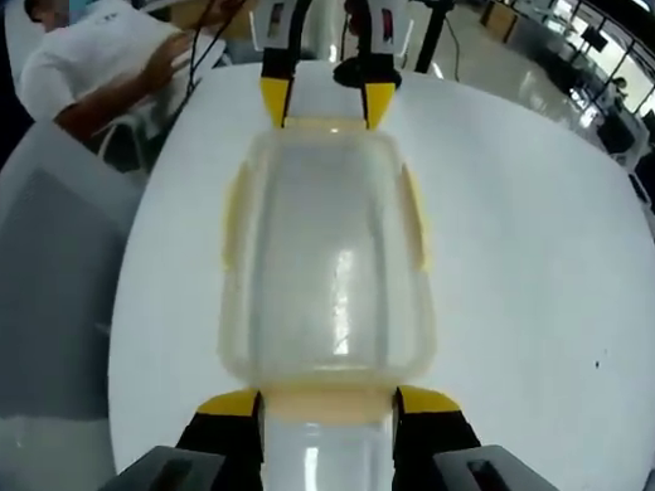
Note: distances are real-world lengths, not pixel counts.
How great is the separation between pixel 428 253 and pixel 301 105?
0.805 feet

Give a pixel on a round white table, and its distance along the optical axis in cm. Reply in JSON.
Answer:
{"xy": [548, 267], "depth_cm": 24.5}

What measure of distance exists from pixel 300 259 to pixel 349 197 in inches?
2.47

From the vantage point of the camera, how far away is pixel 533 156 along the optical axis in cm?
32.6

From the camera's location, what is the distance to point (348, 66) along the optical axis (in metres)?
0.33

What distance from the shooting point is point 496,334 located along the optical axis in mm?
211

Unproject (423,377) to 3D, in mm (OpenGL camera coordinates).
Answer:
(82, -110, -195)

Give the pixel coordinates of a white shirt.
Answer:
(95, 59)

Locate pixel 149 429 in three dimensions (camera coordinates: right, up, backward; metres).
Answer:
(-0.163, -0.164, -0.158)

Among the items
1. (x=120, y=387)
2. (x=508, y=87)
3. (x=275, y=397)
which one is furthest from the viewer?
(x=508, y=87)

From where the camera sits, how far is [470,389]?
190 millimetres

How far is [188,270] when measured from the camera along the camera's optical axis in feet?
0.73

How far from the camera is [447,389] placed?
0.19 meters

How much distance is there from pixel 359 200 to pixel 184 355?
0.642ft

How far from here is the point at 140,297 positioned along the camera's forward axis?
0.21m

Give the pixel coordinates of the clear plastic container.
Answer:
[328,254]

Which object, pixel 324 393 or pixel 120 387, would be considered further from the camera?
pixel 120 387

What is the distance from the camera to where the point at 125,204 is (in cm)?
24.4

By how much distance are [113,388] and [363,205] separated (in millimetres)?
291

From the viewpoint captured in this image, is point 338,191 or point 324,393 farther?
point 338,191
